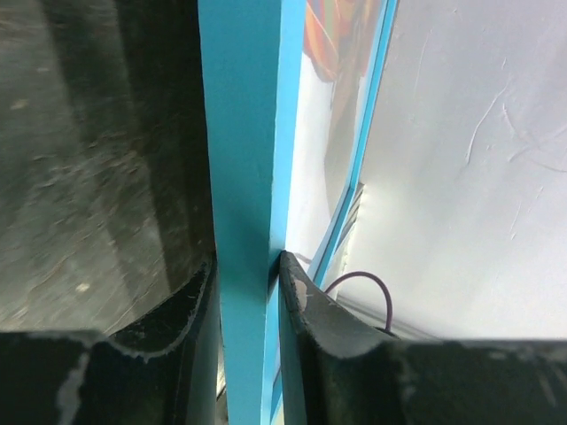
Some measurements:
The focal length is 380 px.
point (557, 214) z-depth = 547 mm
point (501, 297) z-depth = 654 mm
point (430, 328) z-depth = 763 mm
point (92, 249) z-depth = 142 mm
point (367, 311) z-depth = 797 mm
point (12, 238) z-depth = 110 mm
